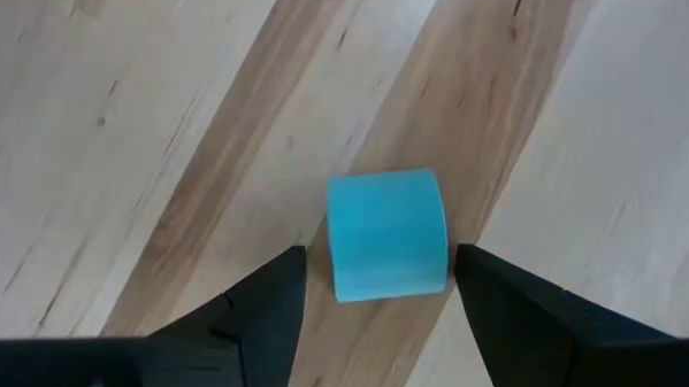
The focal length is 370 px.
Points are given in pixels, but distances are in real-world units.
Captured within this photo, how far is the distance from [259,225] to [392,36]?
0.070 meters

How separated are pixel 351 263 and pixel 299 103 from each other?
1.97 inches

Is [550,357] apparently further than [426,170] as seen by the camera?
No

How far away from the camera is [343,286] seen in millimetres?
97

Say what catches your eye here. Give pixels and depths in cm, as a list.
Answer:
- teal cube (388, 234): 9.6 cm

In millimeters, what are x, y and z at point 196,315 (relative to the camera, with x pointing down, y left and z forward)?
(22, 27, 67)

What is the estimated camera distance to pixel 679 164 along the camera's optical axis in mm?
109

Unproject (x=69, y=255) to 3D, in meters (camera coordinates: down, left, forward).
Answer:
(0.018, 0.082, 0.112)

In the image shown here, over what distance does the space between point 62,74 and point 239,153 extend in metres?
0.059

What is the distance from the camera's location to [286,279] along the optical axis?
0.084 metres

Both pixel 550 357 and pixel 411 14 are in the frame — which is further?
pixel 411 14

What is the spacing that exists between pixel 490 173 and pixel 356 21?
0.201 feet

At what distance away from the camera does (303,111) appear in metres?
0.112

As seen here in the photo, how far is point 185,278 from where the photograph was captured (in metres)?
0.111

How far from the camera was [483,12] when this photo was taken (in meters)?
0.112

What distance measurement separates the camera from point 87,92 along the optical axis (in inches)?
4.47

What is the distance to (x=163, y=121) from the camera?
0.113 m
